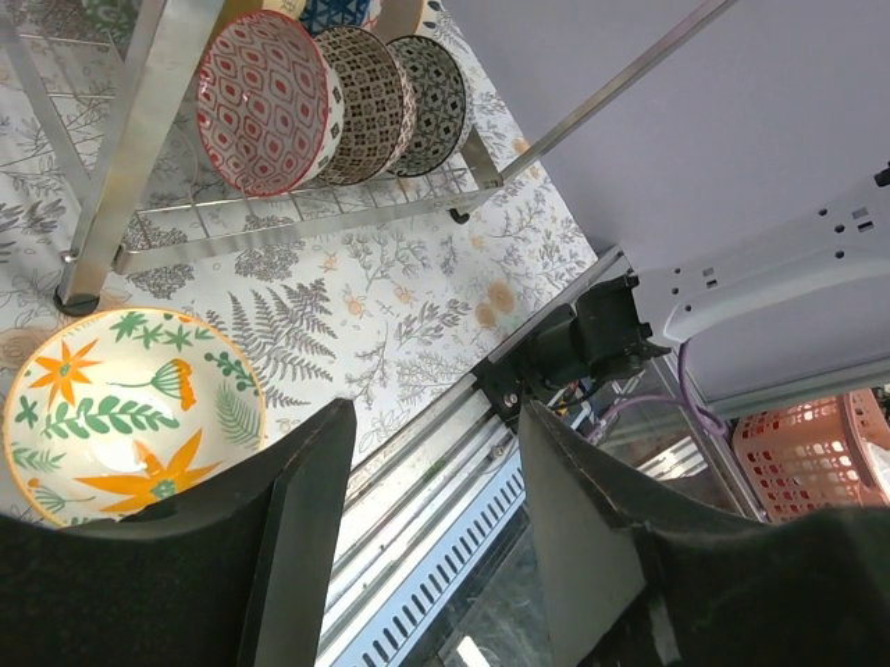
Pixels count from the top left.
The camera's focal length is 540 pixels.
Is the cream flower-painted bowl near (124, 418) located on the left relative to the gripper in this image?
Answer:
Yes.
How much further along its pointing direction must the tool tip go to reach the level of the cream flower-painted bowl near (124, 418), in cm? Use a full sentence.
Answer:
For the fingertips to be even with the cream flower-painted bowl near (124, 418), the arm must advance 8.4 centimetres.
